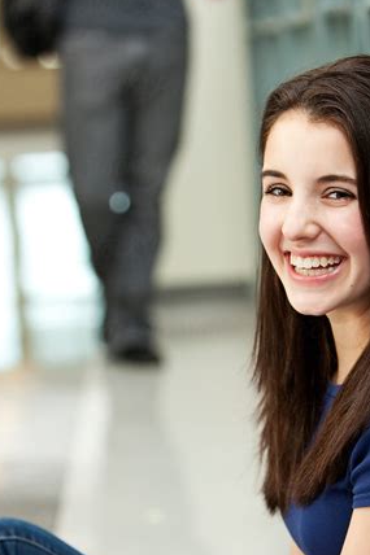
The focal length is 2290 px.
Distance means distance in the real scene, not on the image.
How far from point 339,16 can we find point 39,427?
1.73m

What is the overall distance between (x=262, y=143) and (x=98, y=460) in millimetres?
2893

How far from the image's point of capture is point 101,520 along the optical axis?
4.23m

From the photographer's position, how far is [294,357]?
2.14 m

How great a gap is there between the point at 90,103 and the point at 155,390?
0.97 meters

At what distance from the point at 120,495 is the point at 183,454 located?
0.49m

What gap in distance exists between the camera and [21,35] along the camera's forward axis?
650cm

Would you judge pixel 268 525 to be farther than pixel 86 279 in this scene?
No

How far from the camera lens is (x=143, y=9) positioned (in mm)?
6534

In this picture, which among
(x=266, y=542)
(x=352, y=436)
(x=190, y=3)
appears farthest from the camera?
(x=190, y=3)

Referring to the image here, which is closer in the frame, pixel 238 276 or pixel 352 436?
pixel 352 436

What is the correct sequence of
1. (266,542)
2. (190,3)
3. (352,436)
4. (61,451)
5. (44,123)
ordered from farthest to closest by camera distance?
(44,123) > (190,3) > (61,451) > (266,542) > (352,436)

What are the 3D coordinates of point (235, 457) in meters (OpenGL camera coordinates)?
(0.11, -0.38, -4.87)

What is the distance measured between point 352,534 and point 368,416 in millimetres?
99

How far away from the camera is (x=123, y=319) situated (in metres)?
6.59

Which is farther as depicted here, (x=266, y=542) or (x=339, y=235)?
(x=266, y=542)

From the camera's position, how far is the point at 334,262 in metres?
1.95

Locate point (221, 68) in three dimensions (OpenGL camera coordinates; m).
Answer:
(0.12, 0.72, -7.89)

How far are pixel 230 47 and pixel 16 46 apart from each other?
1497 millimetres

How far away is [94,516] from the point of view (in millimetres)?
4276

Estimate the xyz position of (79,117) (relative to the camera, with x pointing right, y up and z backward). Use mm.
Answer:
(-298, 454, -6496)

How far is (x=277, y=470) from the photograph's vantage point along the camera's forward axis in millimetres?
2169

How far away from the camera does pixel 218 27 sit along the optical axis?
7.85 m
